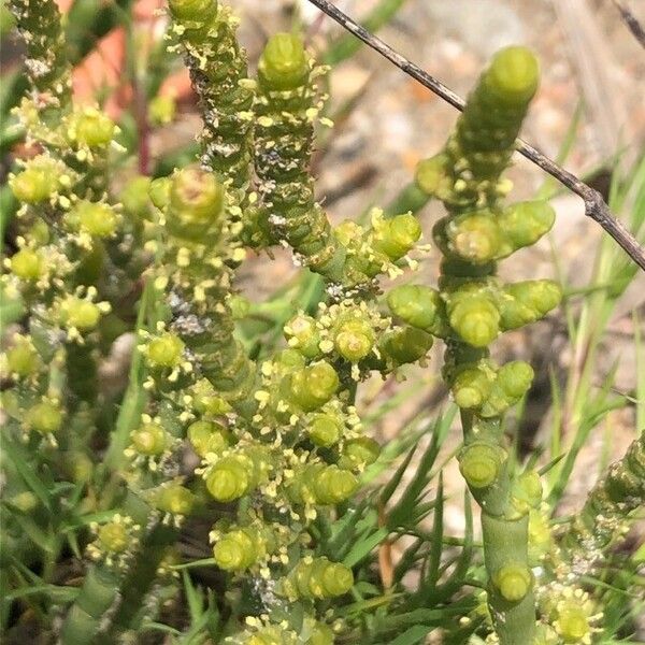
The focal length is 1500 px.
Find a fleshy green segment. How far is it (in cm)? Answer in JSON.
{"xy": [289, 158], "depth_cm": 11.8}
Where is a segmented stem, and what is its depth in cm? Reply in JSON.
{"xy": [611, 502], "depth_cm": 14.1}
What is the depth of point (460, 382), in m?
0.118
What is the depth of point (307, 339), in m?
0.129
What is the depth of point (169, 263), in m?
0.113
